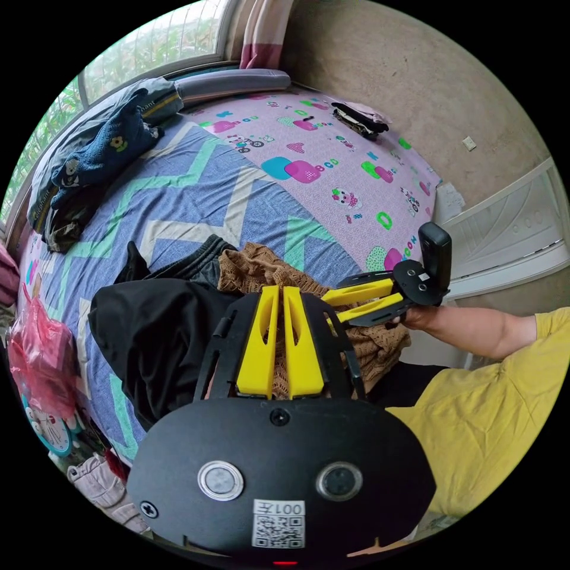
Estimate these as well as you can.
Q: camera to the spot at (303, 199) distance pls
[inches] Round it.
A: 22 in
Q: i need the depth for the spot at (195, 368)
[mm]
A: 246 mm
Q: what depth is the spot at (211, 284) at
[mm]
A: 360 mm
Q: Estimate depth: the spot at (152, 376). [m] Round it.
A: 0.21 m
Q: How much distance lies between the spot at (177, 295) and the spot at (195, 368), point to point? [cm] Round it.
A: 14 cm
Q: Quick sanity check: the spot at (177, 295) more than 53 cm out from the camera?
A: Nope
